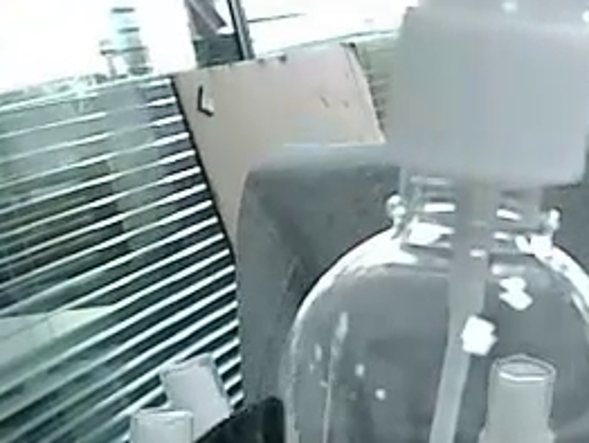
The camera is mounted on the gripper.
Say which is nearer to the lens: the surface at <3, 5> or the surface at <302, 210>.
surface at <302, 210>
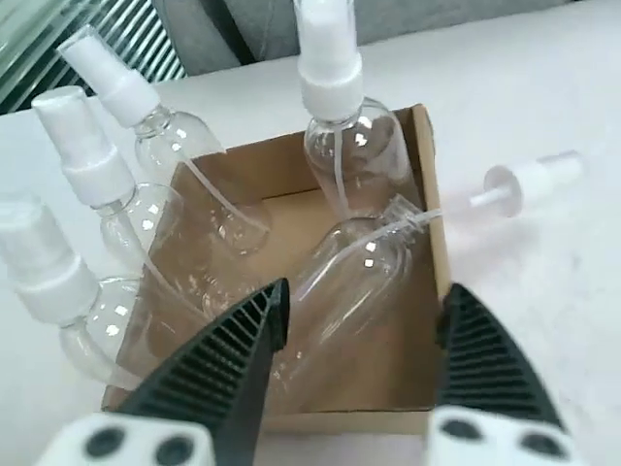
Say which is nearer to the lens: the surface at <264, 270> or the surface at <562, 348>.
surface at <562, 348>
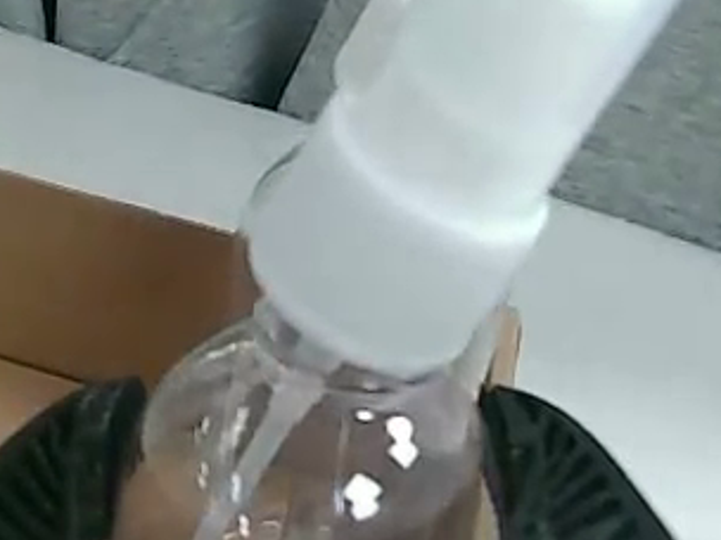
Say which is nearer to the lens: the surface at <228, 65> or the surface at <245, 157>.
surface at <245, 157>
